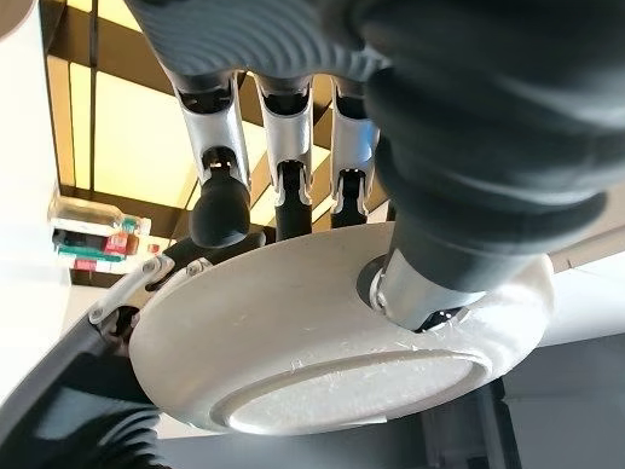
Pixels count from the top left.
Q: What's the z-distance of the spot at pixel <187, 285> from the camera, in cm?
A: I'd estimate 13 centimeters.
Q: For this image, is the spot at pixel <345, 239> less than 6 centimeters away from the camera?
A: no
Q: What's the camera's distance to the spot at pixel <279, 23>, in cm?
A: Its depth is about 8 centimeters.
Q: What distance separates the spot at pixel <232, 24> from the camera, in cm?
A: 8 centimeters from the camera.
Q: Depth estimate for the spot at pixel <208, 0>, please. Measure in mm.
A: 72 millimeters from the camera.
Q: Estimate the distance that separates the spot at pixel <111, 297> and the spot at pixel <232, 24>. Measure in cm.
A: Close to 14 centimeters.
